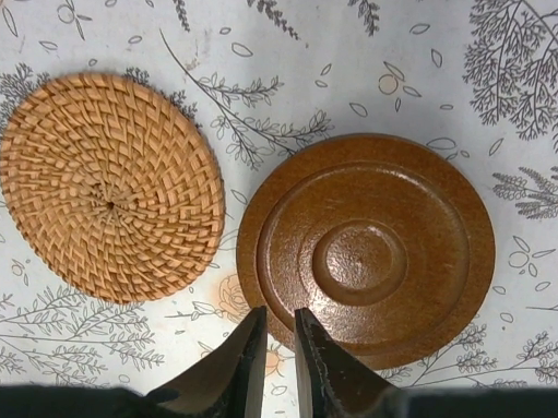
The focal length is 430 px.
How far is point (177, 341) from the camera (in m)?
0.23
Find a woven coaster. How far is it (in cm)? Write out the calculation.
Pixel: (109, 187)
Edges: (44, 85), (184, 289)
Span in the image = √((184 − 44)² + (289 − 85)²) = 247 px
Actual span ≈ 10.6 cm
Depth = focal length × actual span / span in the image = 430 × 10.6 / 247 = 18.5 cm
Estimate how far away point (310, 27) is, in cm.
16.0
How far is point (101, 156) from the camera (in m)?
0.18
